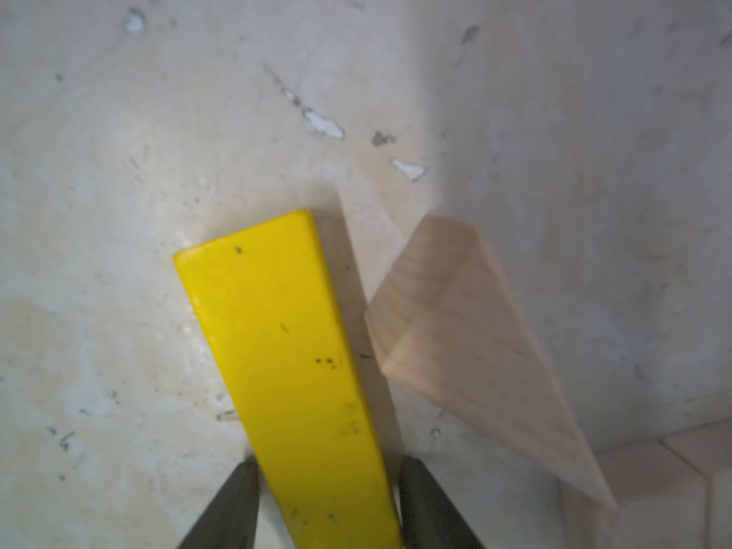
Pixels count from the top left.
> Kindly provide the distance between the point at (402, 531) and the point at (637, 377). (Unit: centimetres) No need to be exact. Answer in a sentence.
A string stretched from the point at (402, 531) to the point at (637, 377) would measure 7 centimetres.
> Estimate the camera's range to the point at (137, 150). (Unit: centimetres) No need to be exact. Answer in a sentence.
The camera is separated from the point at (137, 150) by 6 centimetres.
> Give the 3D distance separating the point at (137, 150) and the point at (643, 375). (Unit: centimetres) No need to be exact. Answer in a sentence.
The distance separating the point at (137, 150) and the point at (643, 375) is roughly 14 centimetres.
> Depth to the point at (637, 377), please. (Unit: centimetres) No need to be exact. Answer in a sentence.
The estimated depth of the point at (637, 377) from the camera is 9 centimetres.
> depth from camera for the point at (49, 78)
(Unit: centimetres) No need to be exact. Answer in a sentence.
The point at (49, 78) appears at a camera distance of 6 centimetres.
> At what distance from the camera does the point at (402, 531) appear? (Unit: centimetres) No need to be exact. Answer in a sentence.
The camera sees the point at (402, 531) at a depth of 9 centimetres.
